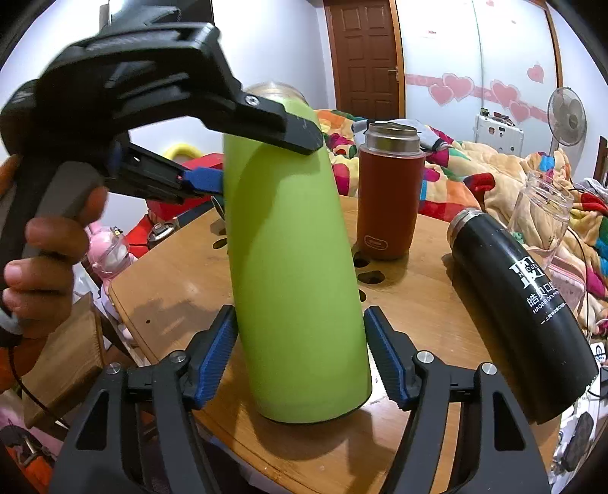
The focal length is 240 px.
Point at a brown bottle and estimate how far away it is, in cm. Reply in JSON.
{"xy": [391, 158], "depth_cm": 16.2}
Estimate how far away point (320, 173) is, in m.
0.110
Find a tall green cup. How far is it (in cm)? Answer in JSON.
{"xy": [294, 282], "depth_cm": 9.3}
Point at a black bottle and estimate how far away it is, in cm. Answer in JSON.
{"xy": [488, 259], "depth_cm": 14.7}
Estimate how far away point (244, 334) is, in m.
0.100
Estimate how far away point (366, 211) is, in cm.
20.8
